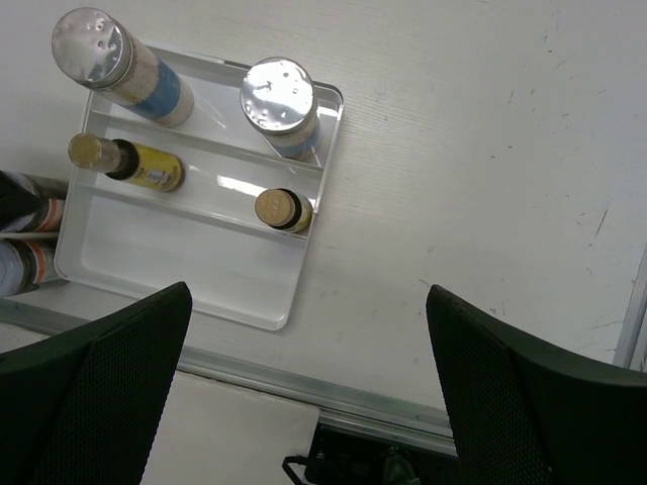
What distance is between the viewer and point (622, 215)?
1.442 ft

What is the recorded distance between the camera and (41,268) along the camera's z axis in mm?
414

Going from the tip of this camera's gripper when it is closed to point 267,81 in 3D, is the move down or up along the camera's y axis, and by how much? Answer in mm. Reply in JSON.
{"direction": "up", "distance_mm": 144}

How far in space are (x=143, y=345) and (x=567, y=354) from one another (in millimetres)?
108

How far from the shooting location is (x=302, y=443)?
1.531ft

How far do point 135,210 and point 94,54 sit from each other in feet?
0.648

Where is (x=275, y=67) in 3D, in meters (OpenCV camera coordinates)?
(-0.037, -0.138, 0.299)

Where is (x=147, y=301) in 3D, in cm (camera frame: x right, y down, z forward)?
(-5.4, 1.6, 12.1)

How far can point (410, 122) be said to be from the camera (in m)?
0.446

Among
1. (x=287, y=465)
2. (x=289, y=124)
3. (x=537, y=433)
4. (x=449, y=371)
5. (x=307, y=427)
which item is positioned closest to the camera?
(x=537, y=433)

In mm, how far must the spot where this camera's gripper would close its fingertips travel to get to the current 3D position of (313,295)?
315

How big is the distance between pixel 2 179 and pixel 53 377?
35.4 centimetres

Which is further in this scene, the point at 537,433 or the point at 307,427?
the point at 307,427

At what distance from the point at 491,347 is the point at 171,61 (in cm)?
46.4

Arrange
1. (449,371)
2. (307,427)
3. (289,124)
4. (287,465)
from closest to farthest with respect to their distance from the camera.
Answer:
(449,371), (289,124), (287,465), (307,427)

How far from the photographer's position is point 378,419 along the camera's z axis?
47.0cm

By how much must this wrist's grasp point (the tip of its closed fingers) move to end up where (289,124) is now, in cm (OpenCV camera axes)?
(-2.0, -11.1, 15.3)

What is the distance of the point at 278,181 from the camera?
451 mm

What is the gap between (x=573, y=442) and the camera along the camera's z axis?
0.063 m

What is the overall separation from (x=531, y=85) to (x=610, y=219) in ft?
0.574

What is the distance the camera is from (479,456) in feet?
0.324

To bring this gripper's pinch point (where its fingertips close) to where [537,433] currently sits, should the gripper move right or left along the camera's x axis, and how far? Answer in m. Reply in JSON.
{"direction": "right", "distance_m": 0.046}

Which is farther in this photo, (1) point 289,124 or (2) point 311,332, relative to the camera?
(2) point 311,332

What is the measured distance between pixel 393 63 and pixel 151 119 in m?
0.272

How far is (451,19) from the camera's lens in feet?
1.437

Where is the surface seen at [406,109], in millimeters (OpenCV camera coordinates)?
(94, -157, 446)

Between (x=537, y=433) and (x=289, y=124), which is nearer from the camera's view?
(x=537, y=433)
